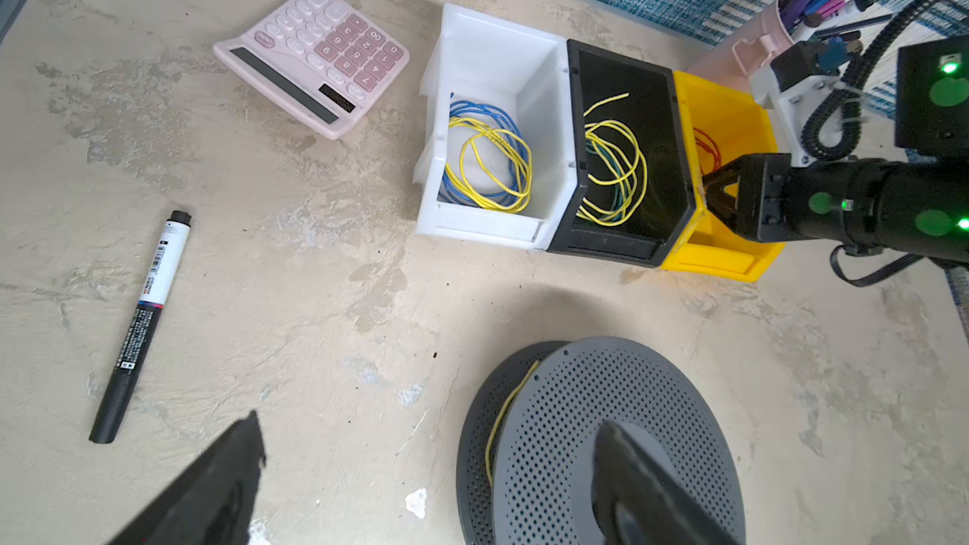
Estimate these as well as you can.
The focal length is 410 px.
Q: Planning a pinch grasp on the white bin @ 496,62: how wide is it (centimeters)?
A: ~12.9 cm
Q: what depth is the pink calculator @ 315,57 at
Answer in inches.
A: ~14.3 in
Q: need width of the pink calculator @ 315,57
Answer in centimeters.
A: ~11.9 cm
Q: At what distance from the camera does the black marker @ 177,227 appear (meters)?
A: ~0.300 m
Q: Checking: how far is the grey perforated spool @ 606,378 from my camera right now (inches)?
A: ~11.8 in
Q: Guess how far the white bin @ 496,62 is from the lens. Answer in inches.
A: ~15.2 in
